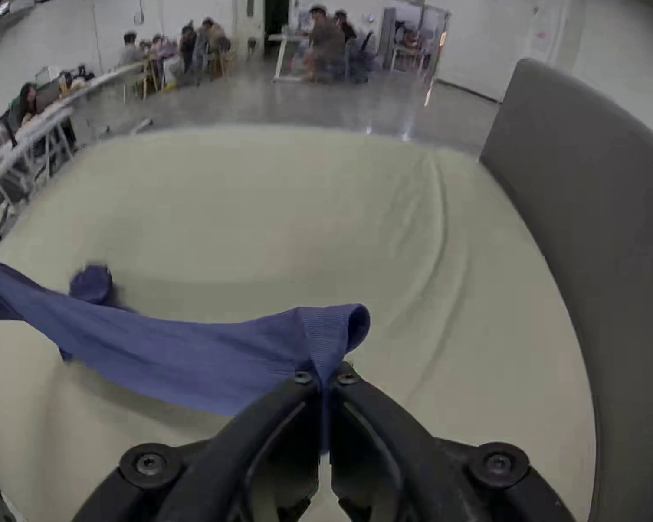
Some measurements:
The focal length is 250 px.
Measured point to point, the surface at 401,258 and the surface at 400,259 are 3 millimeters apart.
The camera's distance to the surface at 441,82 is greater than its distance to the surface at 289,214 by 4443 millimeters.
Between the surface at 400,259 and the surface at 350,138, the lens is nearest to the surface at 400,259.
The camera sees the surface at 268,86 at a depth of 2963 millimeters.
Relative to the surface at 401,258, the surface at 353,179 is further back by 156 millimeters.
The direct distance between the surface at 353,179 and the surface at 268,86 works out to 3425 millimeters.
